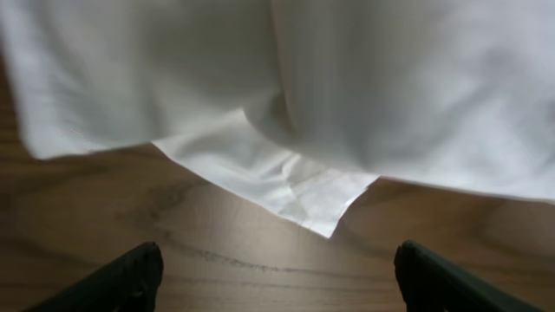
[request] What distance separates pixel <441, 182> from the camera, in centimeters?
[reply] around 16.9cm
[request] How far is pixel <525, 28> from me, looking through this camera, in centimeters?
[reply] around 14.5cm
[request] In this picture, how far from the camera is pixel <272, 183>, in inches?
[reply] around 6.2in
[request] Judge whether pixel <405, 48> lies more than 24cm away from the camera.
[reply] no
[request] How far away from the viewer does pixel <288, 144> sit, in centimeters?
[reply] around 15.2cm
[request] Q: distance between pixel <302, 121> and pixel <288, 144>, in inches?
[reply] around 0.6in
